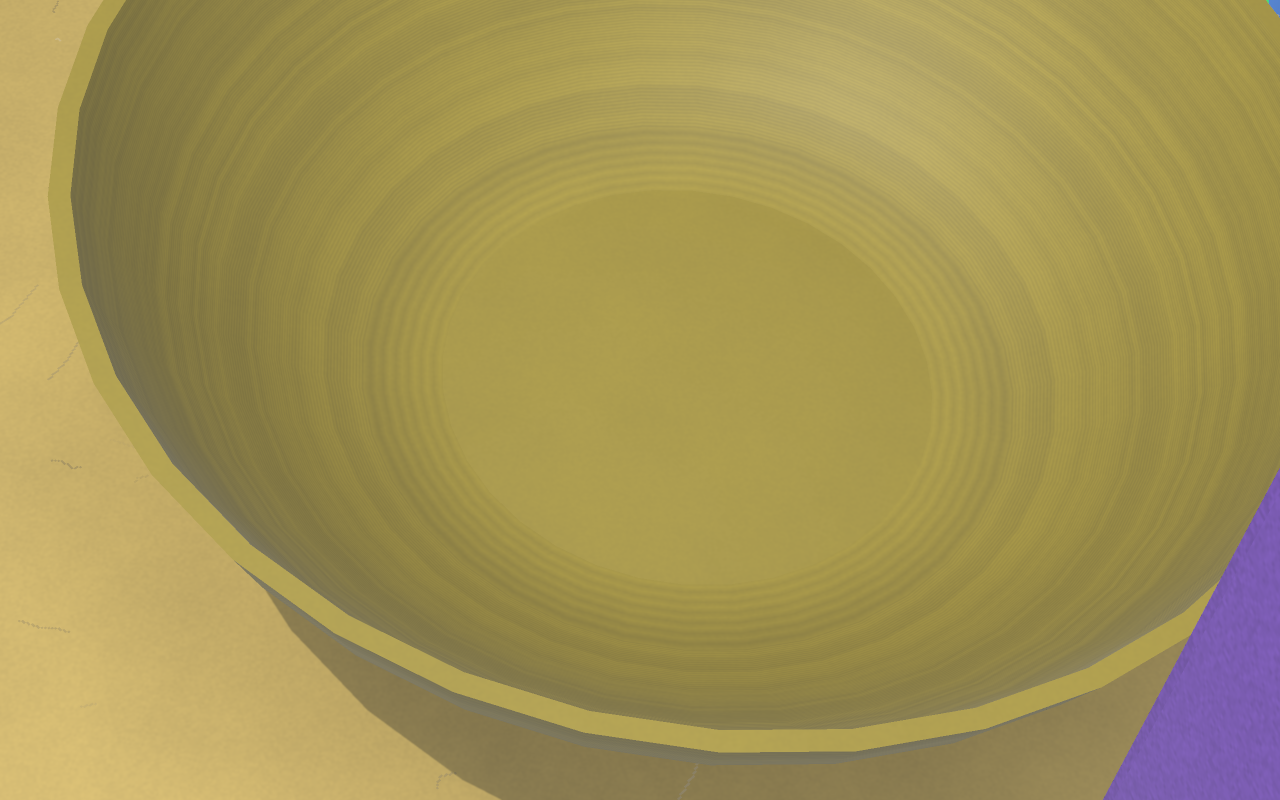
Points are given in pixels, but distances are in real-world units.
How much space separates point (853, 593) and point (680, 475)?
33mm

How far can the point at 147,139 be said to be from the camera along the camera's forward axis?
353mm

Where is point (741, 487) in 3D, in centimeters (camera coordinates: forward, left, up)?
(36.9, -1.6, -1.3)

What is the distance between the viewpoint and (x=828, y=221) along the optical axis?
15.85 inches

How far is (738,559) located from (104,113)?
0.113 metres

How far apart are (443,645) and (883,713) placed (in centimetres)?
6.0

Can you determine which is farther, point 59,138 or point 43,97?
point 43,97

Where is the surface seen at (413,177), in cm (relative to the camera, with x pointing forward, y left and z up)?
(39.3, 3.7, 3.6)

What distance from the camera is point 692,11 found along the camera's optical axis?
410 mm

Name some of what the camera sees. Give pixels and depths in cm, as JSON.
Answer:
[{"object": "bowl", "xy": [696, 341], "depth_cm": 38.5}]

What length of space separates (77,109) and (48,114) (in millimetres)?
75

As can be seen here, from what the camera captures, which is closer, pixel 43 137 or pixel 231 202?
pixel 231 202

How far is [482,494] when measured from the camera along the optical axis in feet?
1.195

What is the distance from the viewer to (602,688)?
0.332 meters

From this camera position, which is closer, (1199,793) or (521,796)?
(1199,793)

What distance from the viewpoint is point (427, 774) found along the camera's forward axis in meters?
0.340

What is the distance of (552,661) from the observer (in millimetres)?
337

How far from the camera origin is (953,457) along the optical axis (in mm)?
375
